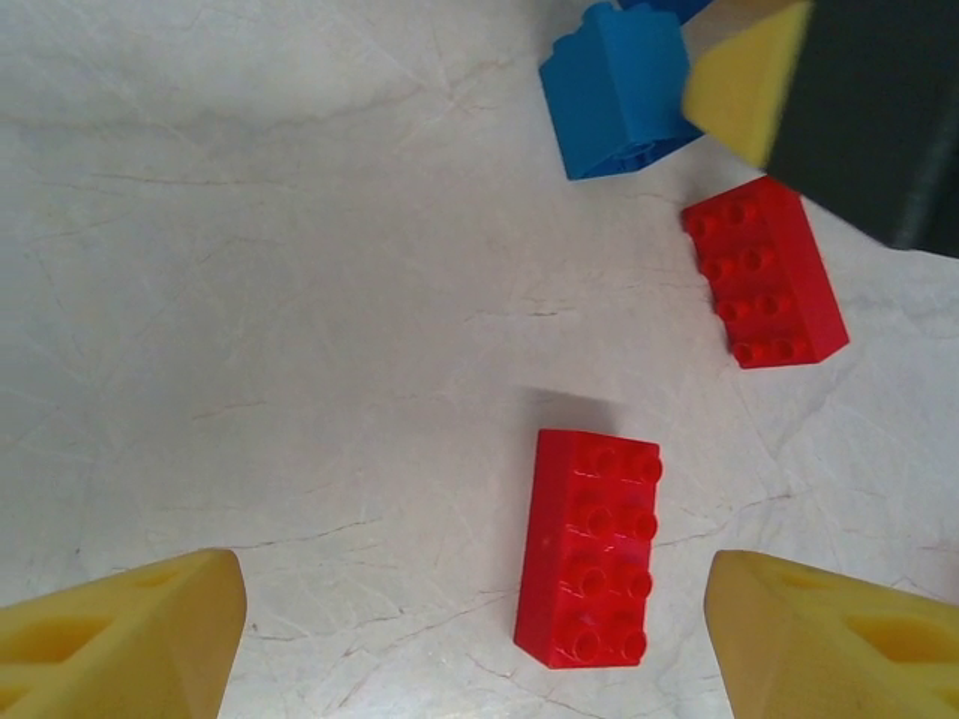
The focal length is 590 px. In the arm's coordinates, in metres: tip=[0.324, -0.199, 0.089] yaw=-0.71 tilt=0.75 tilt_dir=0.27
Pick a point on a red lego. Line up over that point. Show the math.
Red lego: at (588, 583)
Spot straight below the gripper: (352, 530)
Offset right in the picture ≈ 0.059 m
Offset up in the picture ≈ -0.015 m
Picture right, in the arm's axes = (cos(yaw), sin(yaw)) = (cos(-0.71), sin(-0.71)) = (0.758, -0.652)
Picture up, in the arm's axes = (-sin(yaw), cos(yaw)) = (0.652, 0.758)
Move = offset right × picture right + offset up × picture up = 0.059 × (0.758, -0.652) + (-0.015) × (0.652, 0.758) = (0.035, -0.050) m
Goal = tip + move = (0.324, -0.199) + (0.035, -0.050) = (0.359, -0.249) m
Distance to move = √(0.035² + (-0.050)²) = 0.061 m
Lined up before moving (within 0.02 m)? 0.061 ≥ 0.02, so no
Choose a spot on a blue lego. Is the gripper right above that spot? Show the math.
Blue lego: at (615, 75)
Spot straight below the gripper: (352, 530)
Offset right in the picture ≈ 0.060 m
Offset up in the picture ≈ 0.124 m
Picture right, in the arm's axes = (cos(yaw), sin(yaw)) = (cos(-0.71), sin(-0.71)) = (0.758, -0.652)
Picture up, in the arm's axes = (-sin(yaw), cos(yaw)) = (0.652, 0.758)
Move = offset right × picture right + offset up × picture up = 0.060 × (0.758, -0.652) + 0.124 × (0.652, 0.758) = (0.126, 0.055) m
Goal = tip + move = (0.324, -0.199) + (0.126, 0.055) = (0.450, -0.144) m
Distance to move = √(0.126² + 0.055²) = 0.137 m
Lined up (within 0.02 m)? 0.137 ≥ 0.02, so no
